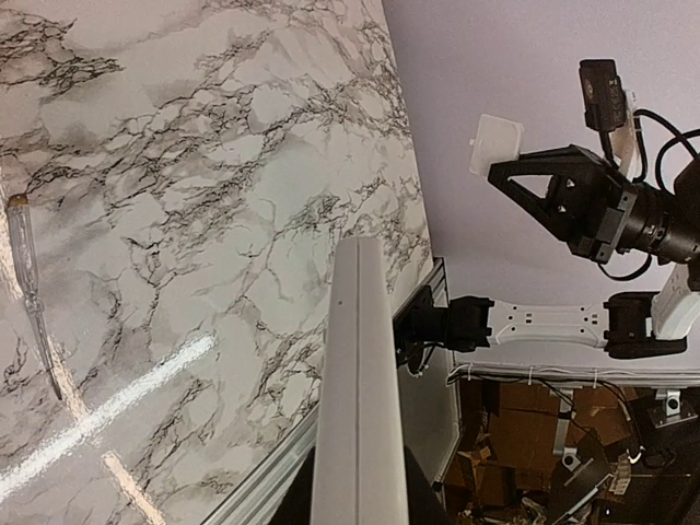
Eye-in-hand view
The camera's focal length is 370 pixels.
Prompt: What's the depth to the spot at 418,228?
Response: 70.1 centimetres.

Prompt: The spot at 404,352: less than 140 centimetres from camera? Answer yes or no.
Response: Yes.

Prompt: Determine the distance from the spot at 645,316 to the spot at 418,228.
Response: 43.8 centimetres.

Prompt: What's the as-the-crow-flies distance from the spot at 161,243 to the spot at 307,242?
Response: 18.4 centimetres.

Prompt: Need to know how much deeper the spot at 319,39 is than the spot at 193,410.
Response: 15.6 centimetres.

Prompt: If you measured straight from the spot at 404,352 to the spot at 319,39 with a ruler, what would you get?
Response: 50.0 centimetres.

